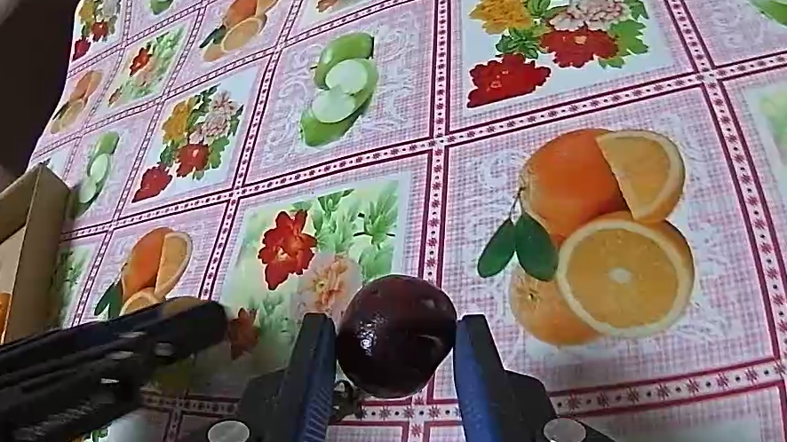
### If the camera's view of one object were obstructed by the other after lining them up, which would be doing the obstructing, the dark purple round fruit @ (397, 329) or the orange tangerine @ (624, 273)?
the dark purple round fruit

### Which half of the picture would contain the orange tangerine @ (624, 273), right or left, after a flip that keeps the left and right edges where they are?
right

### Does moving the orange tangerine @ (624, 273) to the image centre require increasing its x-coordinate?
no

### Consider two claims. First: the orange tangerine @ (624, 273) is farther from the lens than the dark purple round fruit @ (397, 329). Second: the dark purple round fruit @ (397, 329) is farther from the lens than the orange tangerine @ (624, 273). Which one is correct, the first claim or the second claim?
the first claim

